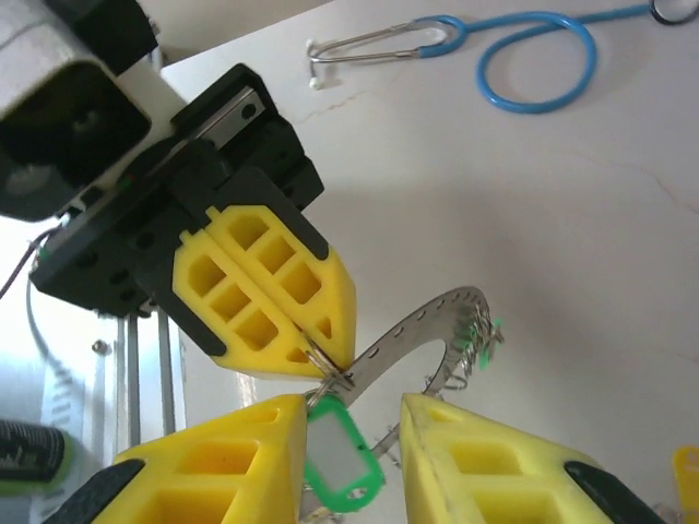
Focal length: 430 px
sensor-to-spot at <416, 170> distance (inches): 16
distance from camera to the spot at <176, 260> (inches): 5
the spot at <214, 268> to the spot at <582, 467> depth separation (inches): 3
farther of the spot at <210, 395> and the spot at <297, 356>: spot at <210, 395>
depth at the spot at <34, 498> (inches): 13
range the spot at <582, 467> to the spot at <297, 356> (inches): 3
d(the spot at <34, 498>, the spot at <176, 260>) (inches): 13
